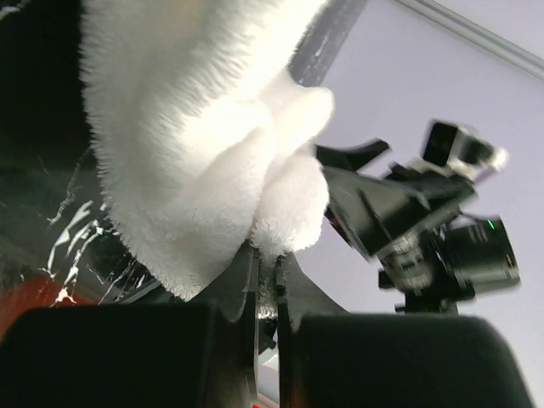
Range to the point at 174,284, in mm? 138
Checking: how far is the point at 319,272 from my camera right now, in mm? 803
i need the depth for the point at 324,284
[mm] 803
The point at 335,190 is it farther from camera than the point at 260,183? yes
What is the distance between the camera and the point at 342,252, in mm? 796
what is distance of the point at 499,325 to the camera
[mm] 791
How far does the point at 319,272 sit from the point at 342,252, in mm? 74
